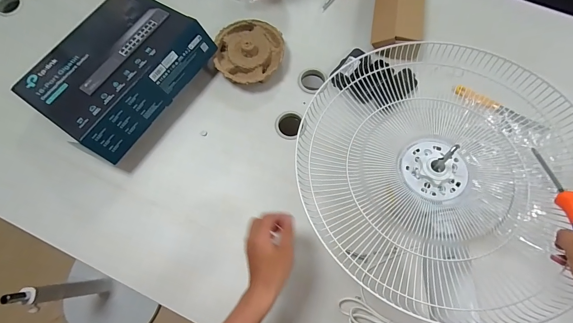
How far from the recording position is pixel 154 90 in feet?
2.007

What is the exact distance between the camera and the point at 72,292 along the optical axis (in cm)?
104.9

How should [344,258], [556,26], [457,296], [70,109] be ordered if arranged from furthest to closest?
[556,26], [70,109], [457,296], [344,258]

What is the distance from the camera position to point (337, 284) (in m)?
0.570

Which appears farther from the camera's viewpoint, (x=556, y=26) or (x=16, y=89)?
(x=556, y=26)

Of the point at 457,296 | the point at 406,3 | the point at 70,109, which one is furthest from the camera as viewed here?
the point at 406,3

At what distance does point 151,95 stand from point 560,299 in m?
0.724

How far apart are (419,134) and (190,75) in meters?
0.478

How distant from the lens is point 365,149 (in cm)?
51.1

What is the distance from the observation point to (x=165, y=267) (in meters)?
0.585

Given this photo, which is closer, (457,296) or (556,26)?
(457,296)

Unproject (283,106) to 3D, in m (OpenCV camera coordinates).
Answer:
(-0.008, -0.128, 0.708)

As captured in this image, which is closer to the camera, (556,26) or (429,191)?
(429,191)

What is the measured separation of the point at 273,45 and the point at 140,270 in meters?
0.547

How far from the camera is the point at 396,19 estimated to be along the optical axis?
668mm

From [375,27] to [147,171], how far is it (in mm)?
591

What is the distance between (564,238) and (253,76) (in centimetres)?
59.0

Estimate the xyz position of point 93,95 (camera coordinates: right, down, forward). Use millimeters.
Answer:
(-373, -128, 587)

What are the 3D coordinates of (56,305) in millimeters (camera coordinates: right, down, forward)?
(-938, 587, 1238)

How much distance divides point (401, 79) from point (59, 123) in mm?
698

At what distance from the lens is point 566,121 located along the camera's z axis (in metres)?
0.475

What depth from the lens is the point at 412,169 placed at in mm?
494

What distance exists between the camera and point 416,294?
0.485 m
